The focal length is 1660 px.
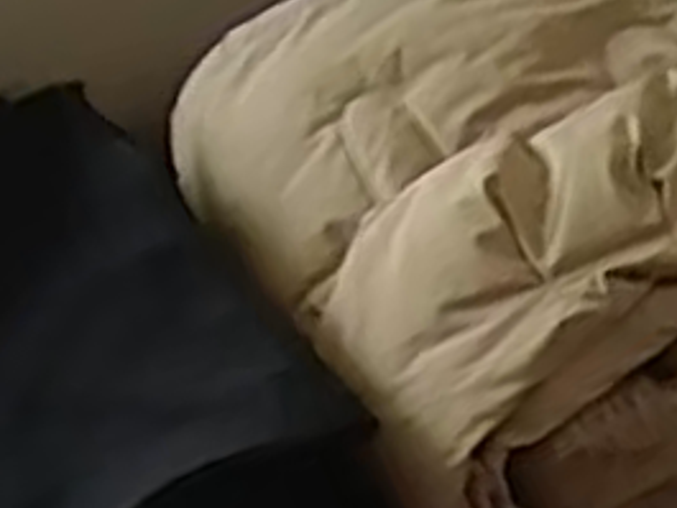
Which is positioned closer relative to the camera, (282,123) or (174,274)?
(174,274)

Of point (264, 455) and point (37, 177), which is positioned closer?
point (264, 455)

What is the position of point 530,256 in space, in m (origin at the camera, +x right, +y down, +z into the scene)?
(0.070, 0.001, 0.615)

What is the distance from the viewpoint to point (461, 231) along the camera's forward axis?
62.8 cm

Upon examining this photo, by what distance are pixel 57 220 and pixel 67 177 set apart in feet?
0.08

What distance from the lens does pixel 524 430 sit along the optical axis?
60.2 cm

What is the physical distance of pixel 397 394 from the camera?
0.62m

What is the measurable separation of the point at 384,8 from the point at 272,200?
0.344 ft

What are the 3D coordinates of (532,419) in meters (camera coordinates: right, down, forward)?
(0.070, 0.060, 0.601)

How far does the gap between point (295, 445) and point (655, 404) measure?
0.457 ft

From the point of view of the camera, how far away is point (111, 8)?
119.4cm

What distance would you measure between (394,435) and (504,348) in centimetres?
5.1

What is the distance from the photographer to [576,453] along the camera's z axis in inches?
24.14

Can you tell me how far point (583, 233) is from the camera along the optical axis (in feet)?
2.01

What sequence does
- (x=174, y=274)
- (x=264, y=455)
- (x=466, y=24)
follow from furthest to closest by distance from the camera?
(x=466, y=24)
(x=174, y=274)
(x=264, y=455)

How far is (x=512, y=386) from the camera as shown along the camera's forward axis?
598 millimetres

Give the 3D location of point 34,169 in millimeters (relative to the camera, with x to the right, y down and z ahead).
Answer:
(-125, -35, 683)

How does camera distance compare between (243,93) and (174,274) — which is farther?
(243,93)

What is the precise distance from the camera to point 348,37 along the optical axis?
2.459 feet

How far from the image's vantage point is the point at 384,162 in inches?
27.38

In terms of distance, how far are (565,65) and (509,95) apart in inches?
1.12

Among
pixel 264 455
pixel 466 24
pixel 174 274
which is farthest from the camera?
pixel 466 24

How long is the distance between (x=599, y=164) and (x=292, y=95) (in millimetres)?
166
